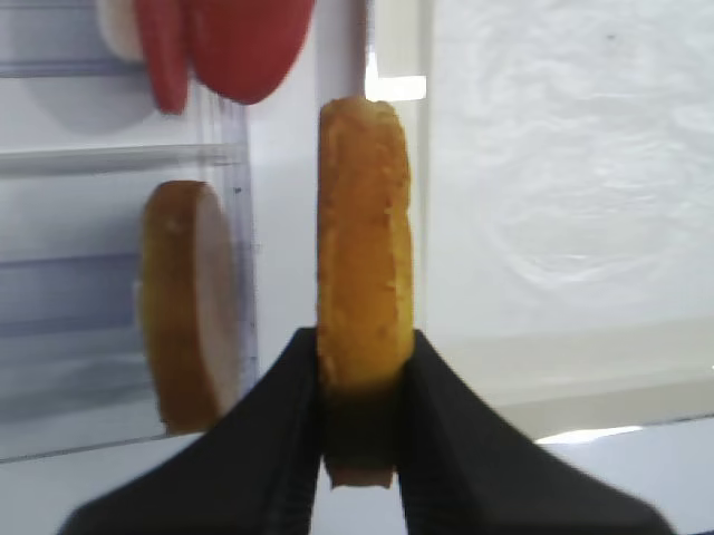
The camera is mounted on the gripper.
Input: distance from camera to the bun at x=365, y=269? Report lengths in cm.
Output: 9.9
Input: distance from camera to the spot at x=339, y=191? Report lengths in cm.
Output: 10.2
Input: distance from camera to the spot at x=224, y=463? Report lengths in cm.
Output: 6.7
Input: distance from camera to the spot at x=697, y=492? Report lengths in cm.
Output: 33.7
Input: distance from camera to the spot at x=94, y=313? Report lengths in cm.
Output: 26.4
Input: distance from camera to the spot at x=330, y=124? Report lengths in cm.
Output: 11.0
